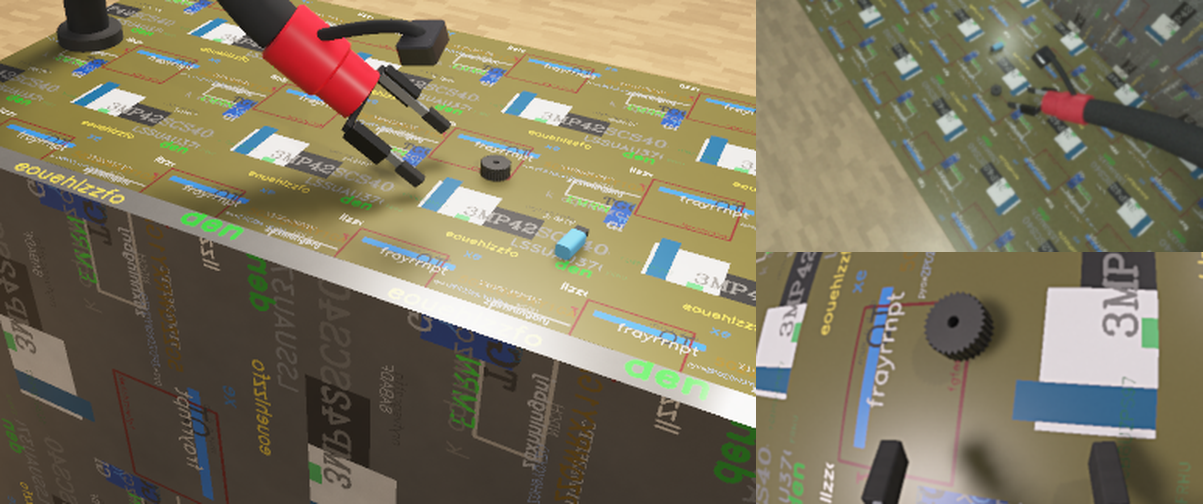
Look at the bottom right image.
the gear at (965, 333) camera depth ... 0.169 m
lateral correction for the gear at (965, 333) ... left
